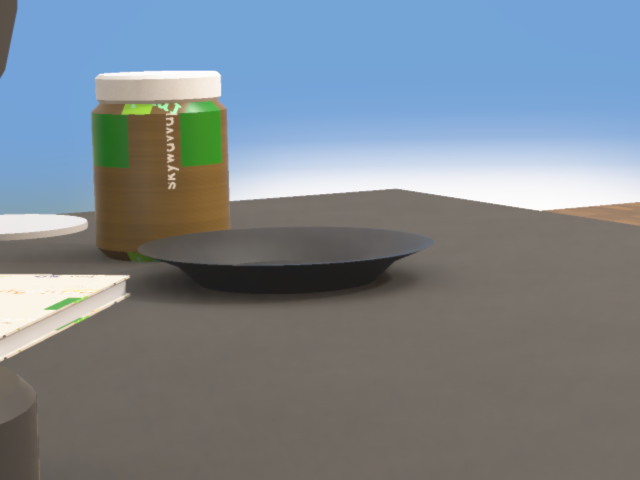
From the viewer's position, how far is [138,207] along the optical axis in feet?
2.98

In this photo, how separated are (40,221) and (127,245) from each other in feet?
0.60

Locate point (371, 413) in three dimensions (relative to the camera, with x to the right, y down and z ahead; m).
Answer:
(0.017, 0.056, 0.558)

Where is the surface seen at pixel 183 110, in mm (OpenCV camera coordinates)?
(-71, -68, 907)

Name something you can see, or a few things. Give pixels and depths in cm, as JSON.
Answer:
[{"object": "jar", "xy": [158, 159], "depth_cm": 90.5}]

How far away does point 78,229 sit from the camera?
3.468 feet

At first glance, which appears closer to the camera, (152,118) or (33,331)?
(33,331)

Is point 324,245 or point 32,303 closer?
point 32,303

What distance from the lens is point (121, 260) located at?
92.6cm

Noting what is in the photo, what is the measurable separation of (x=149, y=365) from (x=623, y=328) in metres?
0.19

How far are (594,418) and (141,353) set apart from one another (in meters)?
0.20

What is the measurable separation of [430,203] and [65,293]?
45.6cm

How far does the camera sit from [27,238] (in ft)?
3.37

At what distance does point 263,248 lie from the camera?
0.89m

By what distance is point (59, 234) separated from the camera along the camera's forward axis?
1.04 meters

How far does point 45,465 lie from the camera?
502 mm

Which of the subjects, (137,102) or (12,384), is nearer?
(12,384)

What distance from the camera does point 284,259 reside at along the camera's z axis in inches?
34.82
